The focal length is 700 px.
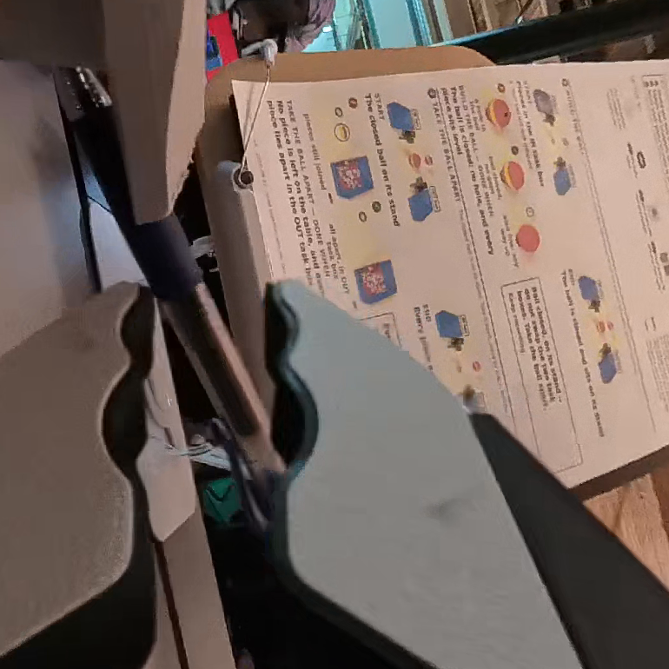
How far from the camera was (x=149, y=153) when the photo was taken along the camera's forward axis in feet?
0.367

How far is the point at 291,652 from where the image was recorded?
0.246 ft

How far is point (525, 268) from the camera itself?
49.2 cm

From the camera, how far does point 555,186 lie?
1.692 ft

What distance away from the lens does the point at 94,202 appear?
45.3 centimetres

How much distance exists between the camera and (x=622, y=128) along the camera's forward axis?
57.1cm

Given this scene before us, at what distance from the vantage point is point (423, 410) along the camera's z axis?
99 mm

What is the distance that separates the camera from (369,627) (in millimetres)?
69
